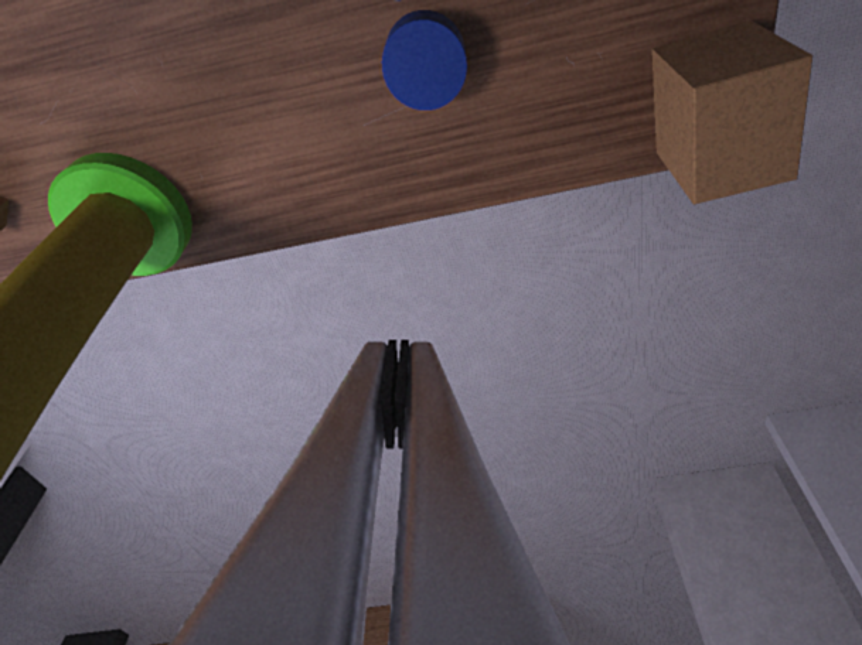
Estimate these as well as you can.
Q1. Which is nearer to the fingers' tips: the cylinder at (425, 60) or the spot at (48, 219)? Answer in a sentence.
A1. Pretty sure it's the cylinder at (425, 60).

Q2. How much farther forward along the gripper's pointing direction is the box at (731, 109) than the fingertips? Answer in a sentence.
A2. The box at (731, 109) is 21 cm ahead.

Q3. Does the spot at (439, 136) lie closer than 70 cm to the tips of the claw?
A3. yep

Q4. Is the box at (731, 109) to your left, gripper-wise?
A4. nope

